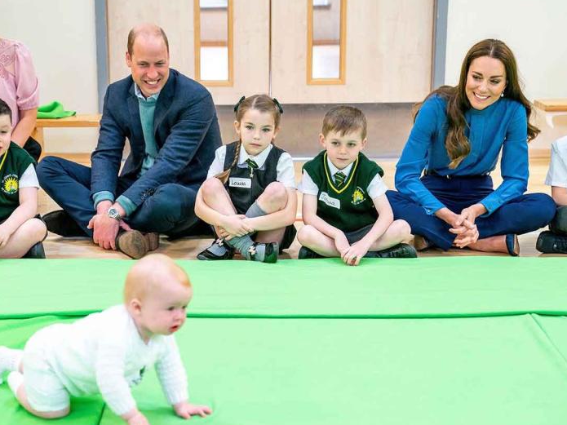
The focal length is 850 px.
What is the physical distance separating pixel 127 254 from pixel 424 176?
48.5 inches

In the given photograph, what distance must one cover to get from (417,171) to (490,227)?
354 millimetres

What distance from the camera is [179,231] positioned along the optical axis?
346 cm

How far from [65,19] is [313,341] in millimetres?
3438

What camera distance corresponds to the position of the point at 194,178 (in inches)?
137

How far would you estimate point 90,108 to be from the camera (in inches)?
201

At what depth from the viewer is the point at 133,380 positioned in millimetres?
1705

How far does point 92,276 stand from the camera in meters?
2.71

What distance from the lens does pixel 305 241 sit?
3.03 m

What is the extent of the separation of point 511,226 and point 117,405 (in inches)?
82.0

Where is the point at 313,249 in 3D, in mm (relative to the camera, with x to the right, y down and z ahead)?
(107, 131, 3047)

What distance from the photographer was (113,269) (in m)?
2.79

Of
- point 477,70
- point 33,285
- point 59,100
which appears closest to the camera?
point 33,285

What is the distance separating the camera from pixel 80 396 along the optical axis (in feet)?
5.84

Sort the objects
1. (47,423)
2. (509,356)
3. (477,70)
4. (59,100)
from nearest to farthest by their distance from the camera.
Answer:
(47,423) → (509,356) → (477,70) → (59,100)

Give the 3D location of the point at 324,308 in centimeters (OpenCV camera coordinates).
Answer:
(12, 27, 244)

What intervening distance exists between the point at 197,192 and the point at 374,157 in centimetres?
243

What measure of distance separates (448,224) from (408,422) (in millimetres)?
1600

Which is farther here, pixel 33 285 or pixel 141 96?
pixel 141 96

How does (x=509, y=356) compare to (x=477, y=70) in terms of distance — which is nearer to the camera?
(x=509, y=356)

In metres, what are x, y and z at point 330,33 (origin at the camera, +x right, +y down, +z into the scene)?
(0.28, -1.08, 5.15)

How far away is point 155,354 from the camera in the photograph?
1.66 metres

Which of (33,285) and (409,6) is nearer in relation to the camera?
(33,285)
